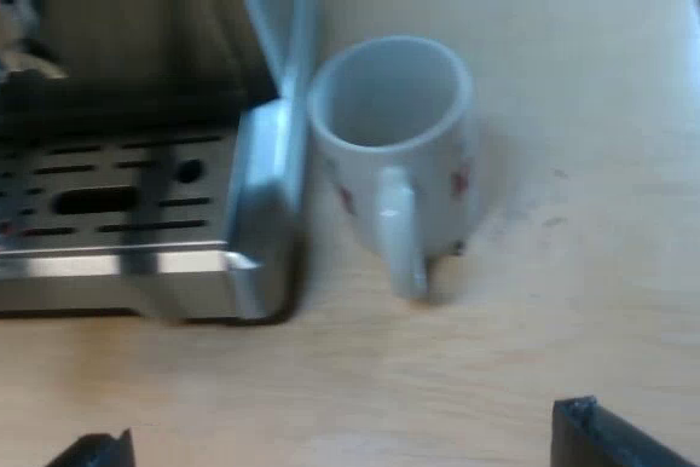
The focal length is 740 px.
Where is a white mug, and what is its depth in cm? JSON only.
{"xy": [392, 133], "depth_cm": 43.9}
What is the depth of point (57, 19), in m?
0.420
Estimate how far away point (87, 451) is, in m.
0.096
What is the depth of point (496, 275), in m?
0.420
